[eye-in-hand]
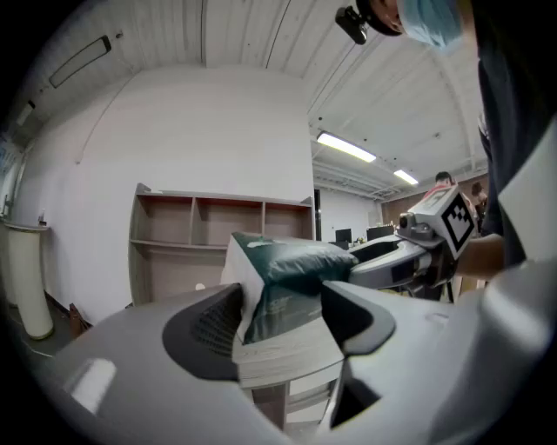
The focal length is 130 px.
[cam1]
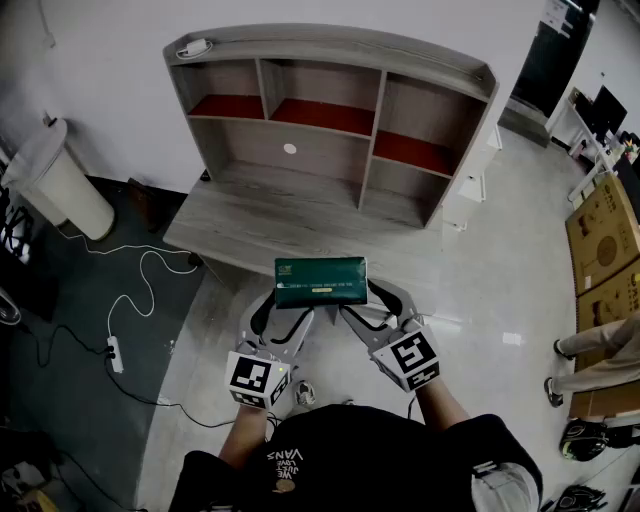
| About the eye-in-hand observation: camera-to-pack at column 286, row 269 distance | 9.7 centimetres |
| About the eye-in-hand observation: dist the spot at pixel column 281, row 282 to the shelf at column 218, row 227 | 62.6 centimetres |
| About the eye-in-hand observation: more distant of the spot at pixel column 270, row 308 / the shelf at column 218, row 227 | the shelf at column 218, row 227 |
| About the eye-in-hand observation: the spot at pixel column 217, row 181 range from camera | 66.0 centimetres |
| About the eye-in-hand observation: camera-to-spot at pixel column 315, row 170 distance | 306.4 centimetres |
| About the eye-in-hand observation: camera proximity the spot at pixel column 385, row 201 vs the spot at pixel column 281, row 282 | the spot at pixel column 281, row 282 |
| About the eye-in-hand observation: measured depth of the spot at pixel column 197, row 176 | 63.0 centimetres |
